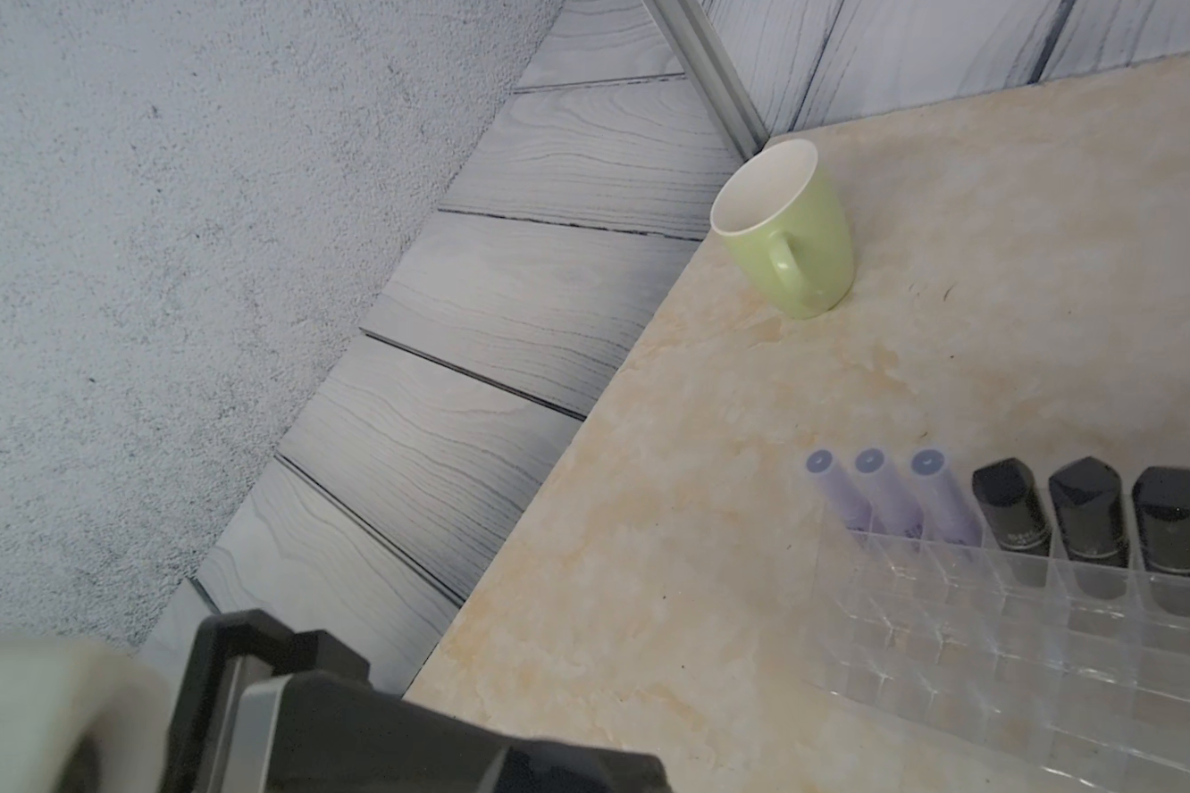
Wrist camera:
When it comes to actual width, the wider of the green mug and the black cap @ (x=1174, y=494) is the green mug.
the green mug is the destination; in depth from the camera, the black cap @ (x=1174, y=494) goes farther
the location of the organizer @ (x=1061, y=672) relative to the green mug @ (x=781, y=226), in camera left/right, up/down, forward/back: 0.074m to the right, 0.235m down and 0.138m back
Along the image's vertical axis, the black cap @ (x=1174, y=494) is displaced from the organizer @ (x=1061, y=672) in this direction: up.
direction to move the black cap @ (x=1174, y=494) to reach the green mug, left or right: left
